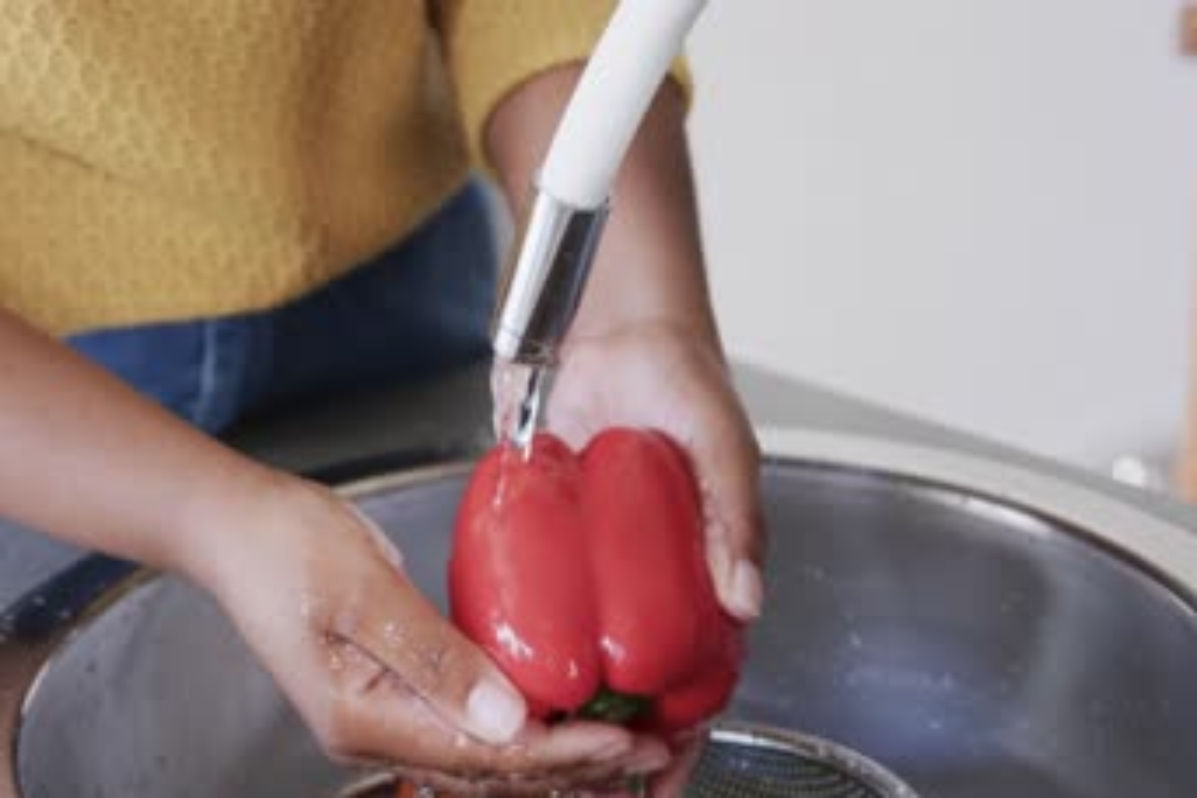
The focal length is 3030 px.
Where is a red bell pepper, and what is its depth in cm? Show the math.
Position in the image: (593, 579)
Opposite edges: (491, 453), (708, 715)
Apparent size = sqrt((708 - 491)^2 + (715 - 453)^2) = 340 px
True size: about 10.0 cm
Depth = focal length * true size / apparent size = 3030 * 10.0 / 340 = 89.1 cm
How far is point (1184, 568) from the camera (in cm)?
96.9
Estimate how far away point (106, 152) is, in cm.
101.8
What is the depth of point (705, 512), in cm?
92.7
